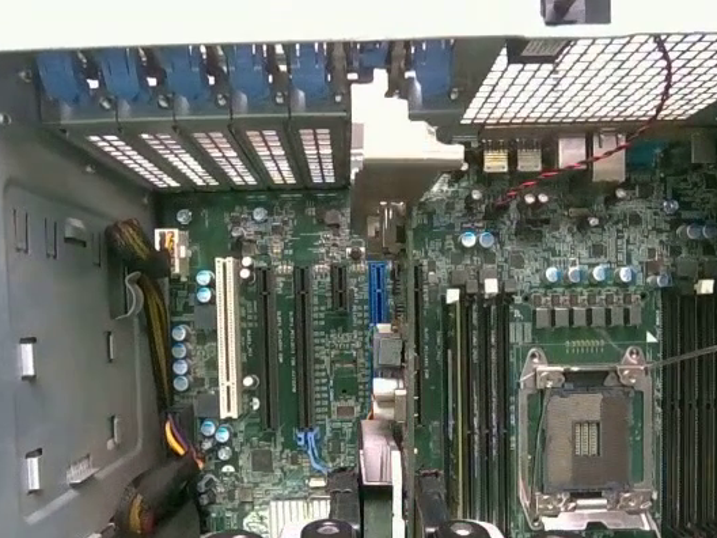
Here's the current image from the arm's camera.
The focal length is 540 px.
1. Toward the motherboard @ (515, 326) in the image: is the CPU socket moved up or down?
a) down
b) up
b)
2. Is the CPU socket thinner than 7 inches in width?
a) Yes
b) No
a)
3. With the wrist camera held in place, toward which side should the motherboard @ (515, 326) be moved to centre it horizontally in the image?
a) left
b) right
a)
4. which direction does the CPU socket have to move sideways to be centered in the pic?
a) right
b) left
b)
